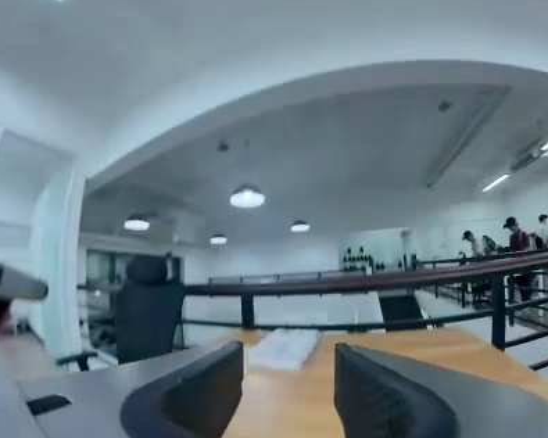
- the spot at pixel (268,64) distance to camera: 1.5 m
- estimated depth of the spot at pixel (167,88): 1.9 m
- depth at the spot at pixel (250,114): 1.7 m
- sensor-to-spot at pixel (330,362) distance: 0.5 m
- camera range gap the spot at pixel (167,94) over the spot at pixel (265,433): 1.6 m
